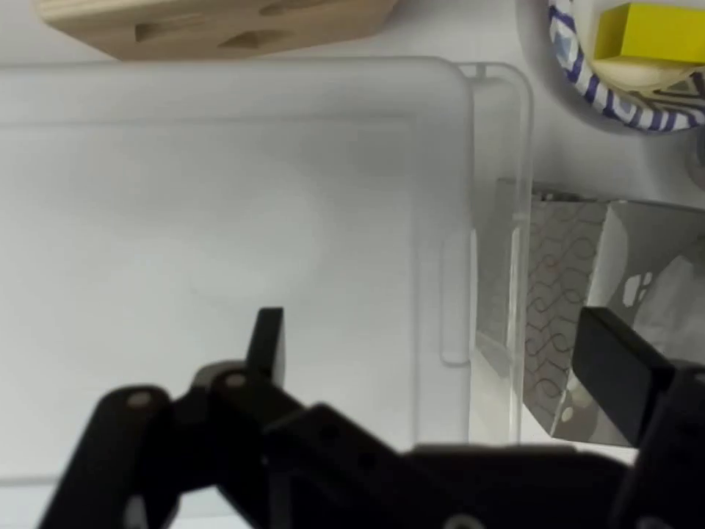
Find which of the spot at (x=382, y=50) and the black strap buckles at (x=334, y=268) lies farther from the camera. I don't see the black strap buckles anywhere in the frame.
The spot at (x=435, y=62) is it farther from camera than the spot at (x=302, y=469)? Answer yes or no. Yes.
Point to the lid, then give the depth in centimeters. (x=147, y=280), 22 centimeters
